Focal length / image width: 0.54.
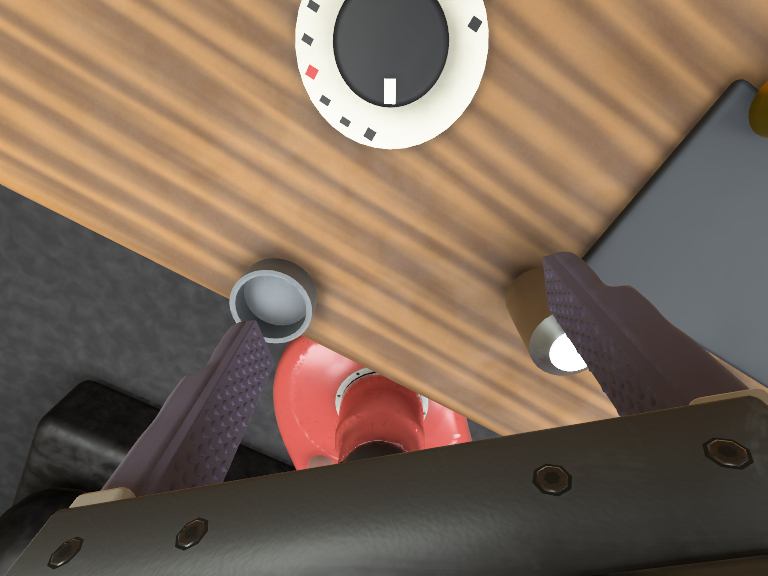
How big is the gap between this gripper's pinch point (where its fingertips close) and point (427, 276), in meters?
0.16

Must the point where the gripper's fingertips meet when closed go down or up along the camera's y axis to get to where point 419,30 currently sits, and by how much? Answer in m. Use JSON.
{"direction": "up", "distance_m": 0.138}

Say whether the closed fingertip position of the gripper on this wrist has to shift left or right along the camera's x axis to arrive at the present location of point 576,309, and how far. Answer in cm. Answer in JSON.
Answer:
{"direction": "right", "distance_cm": 4.7}

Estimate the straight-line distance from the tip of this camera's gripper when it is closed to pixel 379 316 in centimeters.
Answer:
17.3

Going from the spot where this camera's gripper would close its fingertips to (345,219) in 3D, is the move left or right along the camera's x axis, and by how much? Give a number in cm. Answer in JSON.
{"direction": "left", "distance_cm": 3.2}

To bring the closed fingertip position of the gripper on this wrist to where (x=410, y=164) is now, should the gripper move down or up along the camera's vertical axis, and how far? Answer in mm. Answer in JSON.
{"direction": "up", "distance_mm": 89}

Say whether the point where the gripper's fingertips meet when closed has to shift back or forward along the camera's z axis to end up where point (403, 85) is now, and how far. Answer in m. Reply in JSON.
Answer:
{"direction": "forward", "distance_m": 0.072}

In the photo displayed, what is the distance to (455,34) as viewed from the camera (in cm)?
24.0

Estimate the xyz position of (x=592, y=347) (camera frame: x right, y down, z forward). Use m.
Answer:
(0.054, 0.015, 0.110)

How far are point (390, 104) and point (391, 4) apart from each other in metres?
0.04

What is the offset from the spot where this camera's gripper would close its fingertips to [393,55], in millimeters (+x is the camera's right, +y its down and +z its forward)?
(-1, -128, 67)

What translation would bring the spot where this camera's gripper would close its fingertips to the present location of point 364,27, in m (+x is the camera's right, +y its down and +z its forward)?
(-0.015, -0.139, 0.062)

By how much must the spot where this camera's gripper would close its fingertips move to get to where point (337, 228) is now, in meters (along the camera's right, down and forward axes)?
(-0.038, -0.050, 0.144)

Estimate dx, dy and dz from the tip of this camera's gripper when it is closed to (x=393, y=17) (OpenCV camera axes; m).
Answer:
(-0.001, -0.143, 0.060)

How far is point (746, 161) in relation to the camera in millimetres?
261

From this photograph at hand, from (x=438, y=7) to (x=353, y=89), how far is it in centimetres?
5.7

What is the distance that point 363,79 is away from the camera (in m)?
0.22

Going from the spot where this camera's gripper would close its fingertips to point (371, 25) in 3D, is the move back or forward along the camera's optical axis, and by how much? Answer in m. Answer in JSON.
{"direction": "forward", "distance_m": 0.061}

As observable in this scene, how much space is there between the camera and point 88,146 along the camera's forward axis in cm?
27.7

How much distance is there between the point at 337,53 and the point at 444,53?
5.5 cm
